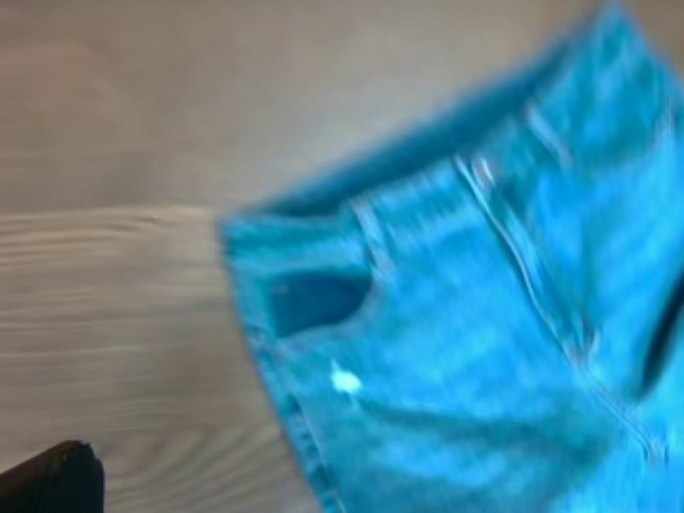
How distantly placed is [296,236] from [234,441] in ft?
0.49

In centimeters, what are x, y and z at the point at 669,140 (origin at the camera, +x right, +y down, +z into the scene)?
(26.9, -9.6, 48.8)

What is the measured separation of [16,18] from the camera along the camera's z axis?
464 mm

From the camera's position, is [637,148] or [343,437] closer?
[343,437]

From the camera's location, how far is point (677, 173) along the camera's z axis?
1.587ft

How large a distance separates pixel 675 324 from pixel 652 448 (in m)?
0.09

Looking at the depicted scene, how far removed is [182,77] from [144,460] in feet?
0.90

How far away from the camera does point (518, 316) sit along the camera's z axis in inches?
17.92

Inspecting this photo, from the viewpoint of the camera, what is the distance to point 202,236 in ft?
1.50

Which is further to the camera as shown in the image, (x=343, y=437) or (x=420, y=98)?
(x=420, y=98)

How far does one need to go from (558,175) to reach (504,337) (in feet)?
0.45

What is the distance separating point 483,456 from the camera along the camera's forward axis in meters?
0.44

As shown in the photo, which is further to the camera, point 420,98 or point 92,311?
point 420,98

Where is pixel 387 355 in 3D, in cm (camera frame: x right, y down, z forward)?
(3.4, 7.1, 44.8)

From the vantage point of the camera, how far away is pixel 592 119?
19.22 inches

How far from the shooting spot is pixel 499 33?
495mm

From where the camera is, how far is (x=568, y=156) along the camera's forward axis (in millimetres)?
480

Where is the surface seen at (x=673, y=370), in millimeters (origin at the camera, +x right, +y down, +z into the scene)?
(243, 84, 434)

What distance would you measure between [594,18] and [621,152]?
0.12 meters

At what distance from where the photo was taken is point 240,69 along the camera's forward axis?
473 mm

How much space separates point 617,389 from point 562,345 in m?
0.05
